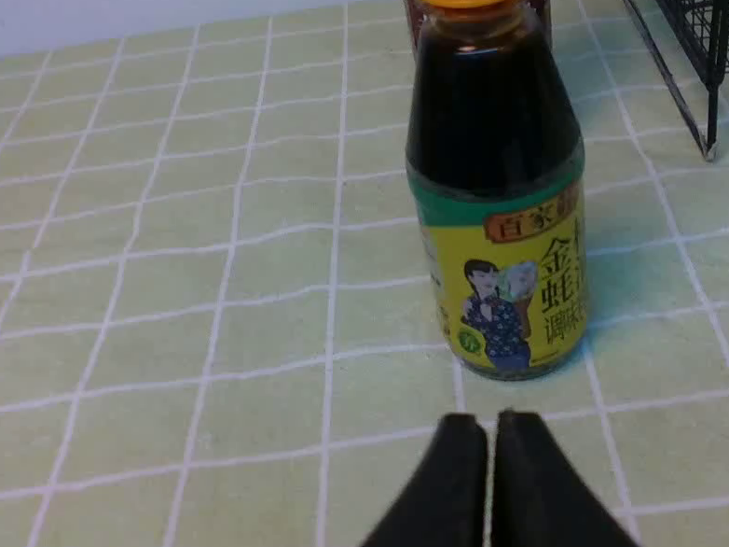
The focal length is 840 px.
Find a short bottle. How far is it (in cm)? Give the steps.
Pixel: (501, 180)
Edges: (405, 151), (583, 145)
Apparent size = √((583 - 405)² + (151 - 145)²) = 178 px
True size ≈ 5.3 cm
Depth = focal length · true size / apparent size = 840 · 5.3 / 178 = 25.0 cm
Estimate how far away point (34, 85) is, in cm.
51.7
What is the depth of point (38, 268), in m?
0.383
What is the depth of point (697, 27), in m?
0.398
